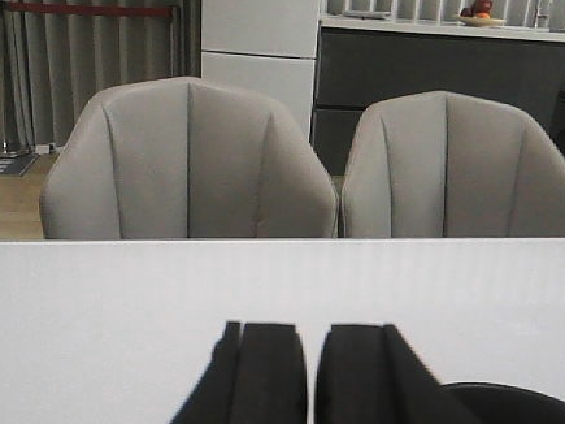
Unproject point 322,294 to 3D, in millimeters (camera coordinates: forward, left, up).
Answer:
(757, -48, -98)

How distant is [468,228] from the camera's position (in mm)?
1258

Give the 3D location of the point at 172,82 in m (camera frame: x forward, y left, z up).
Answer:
(1.158, 0.196, 0.230)

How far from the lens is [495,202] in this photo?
1.241 meters

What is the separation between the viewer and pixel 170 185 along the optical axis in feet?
3.766

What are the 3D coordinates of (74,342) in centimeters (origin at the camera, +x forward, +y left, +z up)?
(63.1, 20.1, -12.7)

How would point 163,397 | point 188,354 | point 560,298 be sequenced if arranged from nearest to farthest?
1. point 163,397
2. point 188,354
3. point 560,298

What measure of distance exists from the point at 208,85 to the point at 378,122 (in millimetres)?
325

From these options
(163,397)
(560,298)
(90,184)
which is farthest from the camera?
(90,184)

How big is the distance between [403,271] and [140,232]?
503 millimetres

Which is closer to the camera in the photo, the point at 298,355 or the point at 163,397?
the point at 298,355

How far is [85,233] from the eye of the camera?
40.89 inches

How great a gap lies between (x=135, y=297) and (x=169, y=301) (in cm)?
3.9

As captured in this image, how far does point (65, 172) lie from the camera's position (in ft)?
3.333

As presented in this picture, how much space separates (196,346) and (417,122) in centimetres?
76.1

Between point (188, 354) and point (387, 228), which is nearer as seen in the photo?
point (188, 354)

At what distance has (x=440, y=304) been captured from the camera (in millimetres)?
753

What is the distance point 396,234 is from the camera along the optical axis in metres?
1.224

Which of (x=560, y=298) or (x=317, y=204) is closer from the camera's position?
(x=560, y=298)

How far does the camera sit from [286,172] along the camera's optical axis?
3.690 ft

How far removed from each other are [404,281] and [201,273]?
254 millimetres

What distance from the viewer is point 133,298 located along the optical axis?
723 mm

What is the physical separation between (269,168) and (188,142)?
0.154 m
